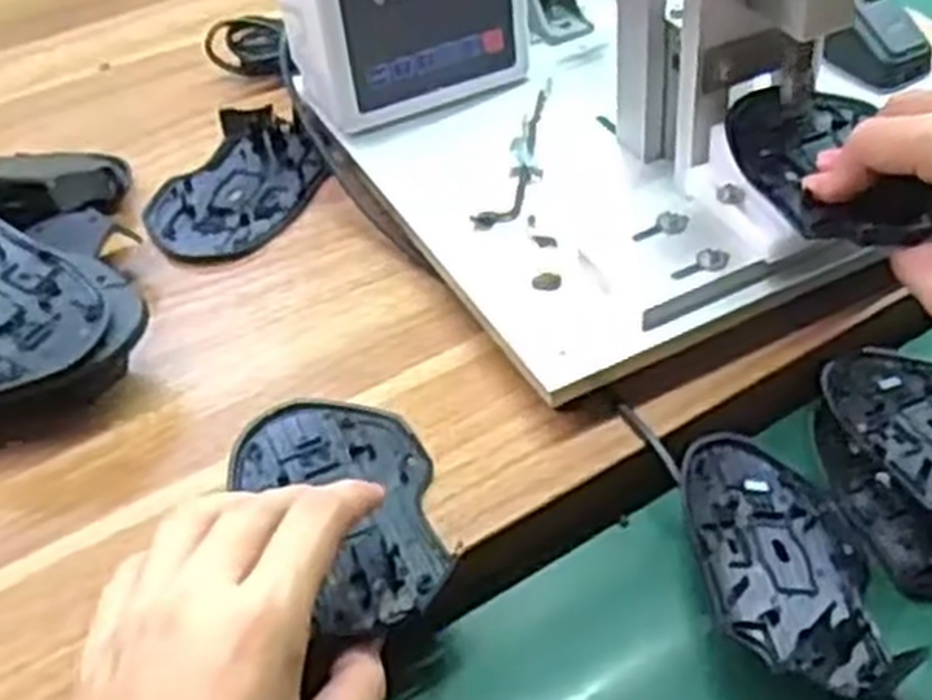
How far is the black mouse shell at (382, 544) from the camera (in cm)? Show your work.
Endpoints: (284, 404), (416, 615)
Real span ≈ 9.3 cm
Span in the image = sqrt((416 - 284)^2 + (615 - 404)^2) = 249 px
Focal length ≈ 1120 px
Depth = focal length * real span / span in the image = 1120 * 9.3 / 249 = 41.8 cm
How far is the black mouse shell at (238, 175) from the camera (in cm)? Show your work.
Endpoints: (296, 110), (178, 260)
Real span ≈ 9.7 cm
Span in the image = sqrt((296 - 178)^2 + (260 - 110)^2) = 191 px
Depth = focal length * real span / span in the image = 1120 * 9.7 / 191 = 56.9 cm
